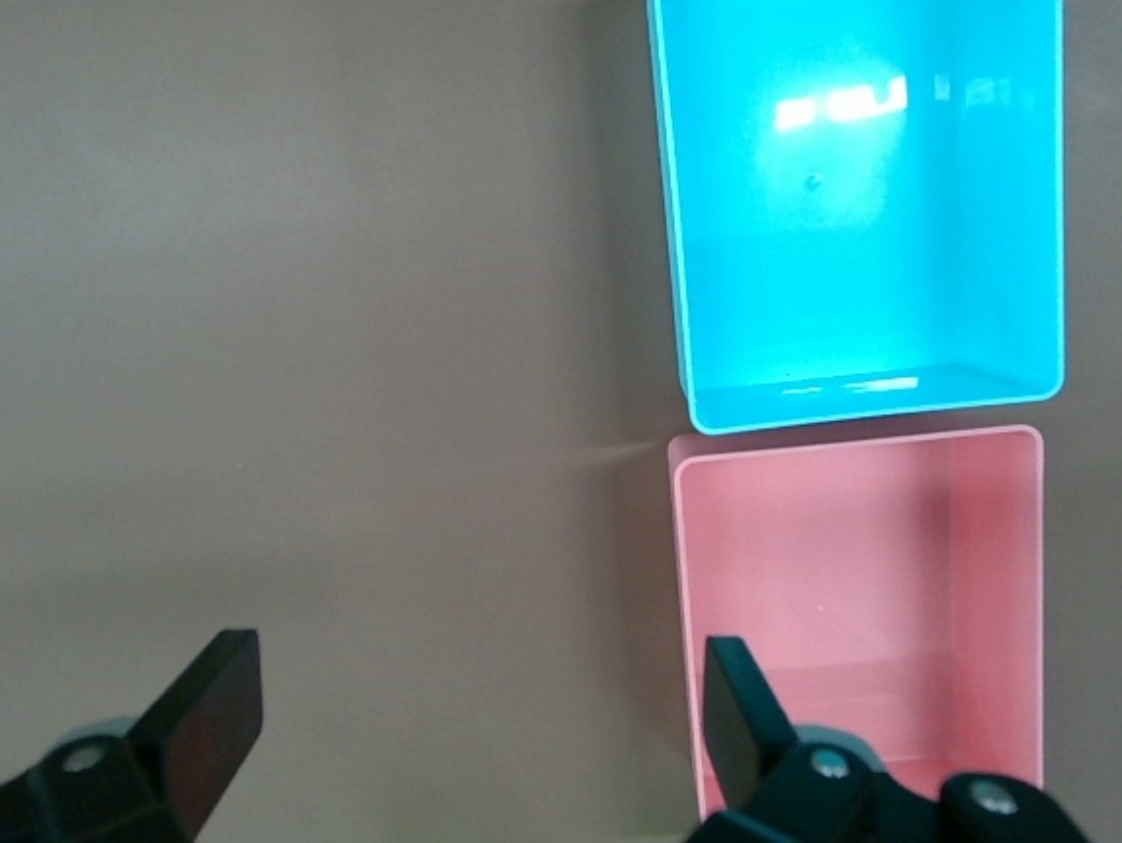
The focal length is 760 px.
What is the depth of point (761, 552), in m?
0.603
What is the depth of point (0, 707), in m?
0.645
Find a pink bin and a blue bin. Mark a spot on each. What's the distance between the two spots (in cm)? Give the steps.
Pink bin: pixel (874, 568), depth ≈ 60.2 cm
Blue bin: pixel (857, 59), depth ≈ 54.8 cm
Gap in the image plane ≈ 38.6 cm
Depth gap = 60.2 - 54.8 = 5.4 cm
Distance = √(gap in the image plane² + depth gap²) = √(38.6² + 5.4²) = 39.0 cm
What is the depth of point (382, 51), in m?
0.558
